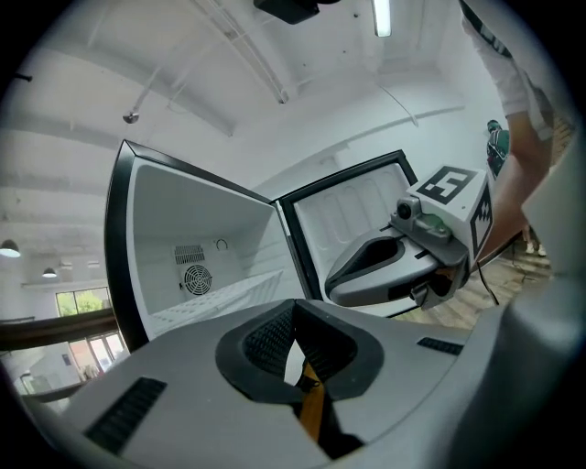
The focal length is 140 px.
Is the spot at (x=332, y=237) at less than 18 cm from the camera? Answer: no
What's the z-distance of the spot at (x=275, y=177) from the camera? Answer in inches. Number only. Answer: 96
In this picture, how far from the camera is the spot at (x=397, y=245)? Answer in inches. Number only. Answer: 5
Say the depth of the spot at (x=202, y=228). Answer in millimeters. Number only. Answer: 344
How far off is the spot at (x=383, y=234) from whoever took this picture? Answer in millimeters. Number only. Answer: 150
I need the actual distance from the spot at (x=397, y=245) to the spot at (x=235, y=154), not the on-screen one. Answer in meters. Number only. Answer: 3.41
